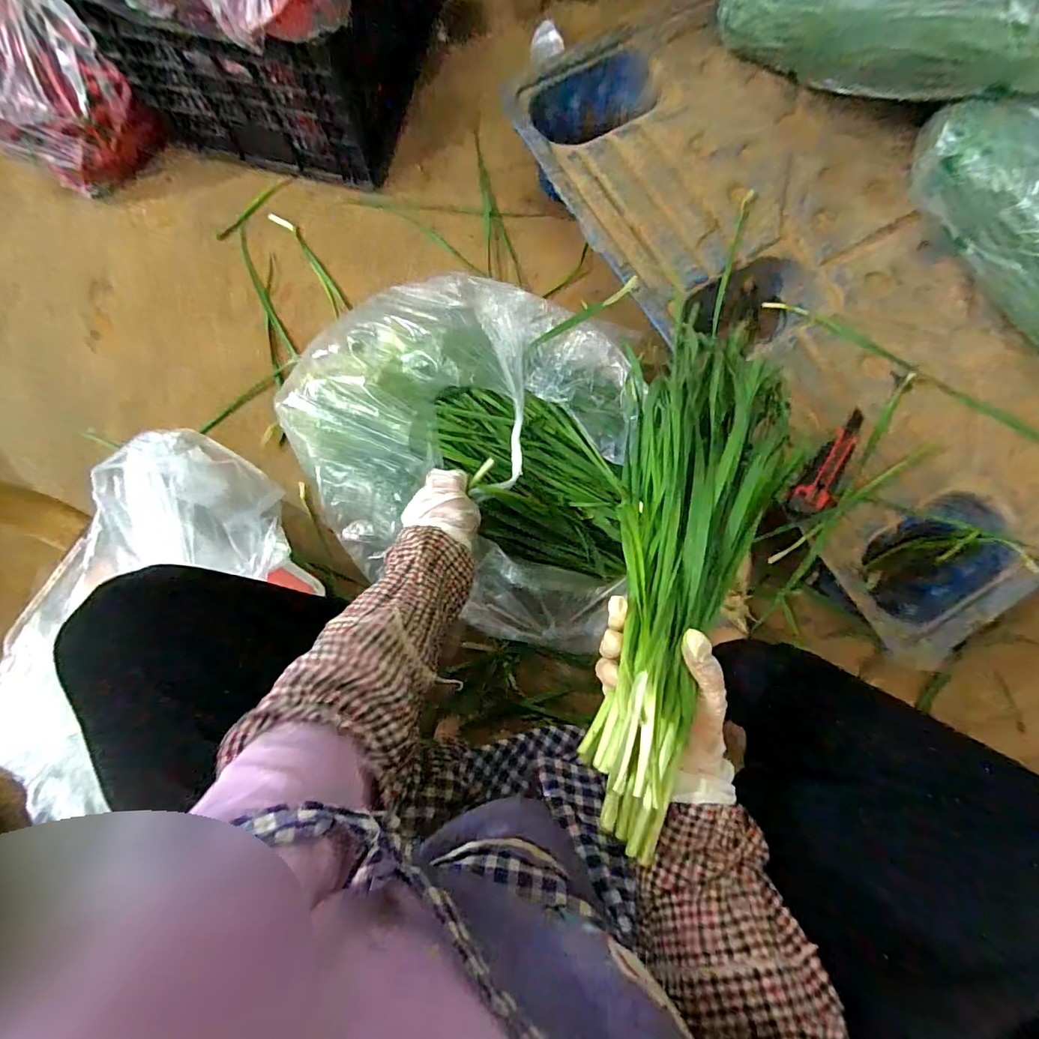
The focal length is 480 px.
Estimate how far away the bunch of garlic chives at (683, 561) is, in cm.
36.3
